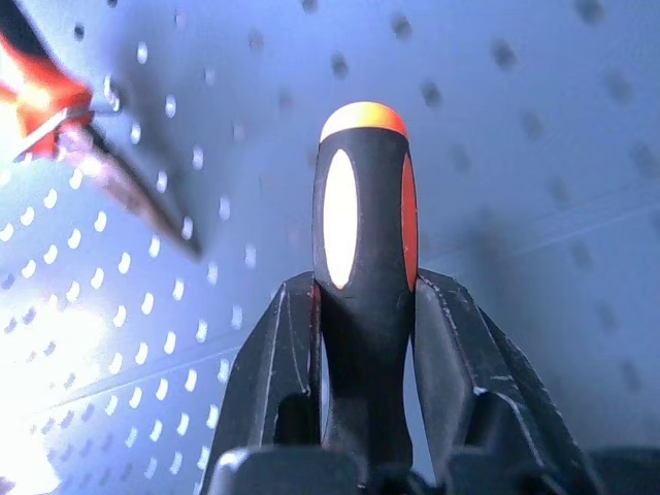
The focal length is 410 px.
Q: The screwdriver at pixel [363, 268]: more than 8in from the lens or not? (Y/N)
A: N
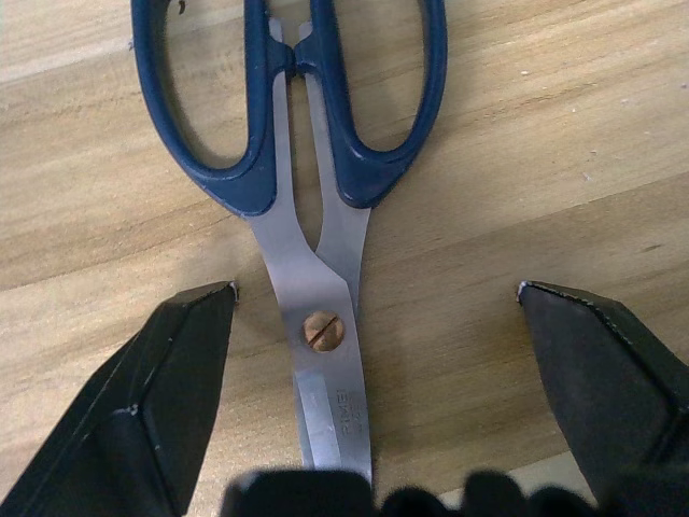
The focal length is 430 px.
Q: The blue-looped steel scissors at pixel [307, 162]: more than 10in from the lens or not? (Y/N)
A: N
